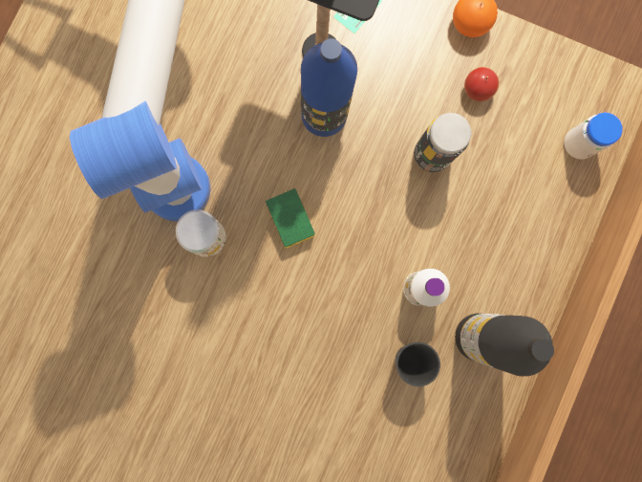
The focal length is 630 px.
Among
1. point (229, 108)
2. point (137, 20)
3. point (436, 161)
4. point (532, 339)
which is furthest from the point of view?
point (229, 108)

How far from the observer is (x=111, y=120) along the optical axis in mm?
765

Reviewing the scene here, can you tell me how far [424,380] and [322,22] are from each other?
63.3 centimetres

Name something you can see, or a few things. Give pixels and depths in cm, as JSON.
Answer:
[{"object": "bottle", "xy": [327, 87], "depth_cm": 95.1}, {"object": "cup", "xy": [417, 363], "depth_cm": 115.7}, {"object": "jar", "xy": [442, 142], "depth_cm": 104.7}, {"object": "can", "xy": [200, 233], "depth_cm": 106.3}]

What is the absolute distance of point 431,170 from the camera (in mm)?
1179

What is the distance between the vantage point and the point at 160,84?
0.806 meters

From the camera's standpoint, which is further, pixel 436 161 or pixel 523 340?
pixel 436 161

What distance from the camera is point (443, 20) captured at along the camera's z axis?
122.6 cm

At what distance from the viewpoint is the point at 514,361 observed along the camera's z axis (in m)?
0.907

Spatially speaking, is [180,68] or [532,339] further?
[180,68]

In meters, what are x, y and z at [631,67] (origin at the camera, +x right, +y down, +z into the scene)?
(0.591, -0.330, 1.227)

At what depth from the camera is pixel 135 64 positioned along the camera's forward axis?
788mm

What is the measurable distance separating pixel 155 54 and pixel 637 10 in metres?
1.914

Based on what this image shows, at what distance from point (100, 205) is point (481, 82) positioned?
2.437 feet

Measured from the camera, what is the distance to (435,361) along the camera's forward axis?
1.090 m

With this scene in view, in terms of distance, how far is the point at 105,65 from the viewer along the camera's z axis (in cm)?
120.1

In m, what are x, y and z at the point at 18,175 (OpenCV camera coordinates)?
(-0.577, -0.125, 1.175)

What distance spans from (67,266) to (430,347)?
68.0cm
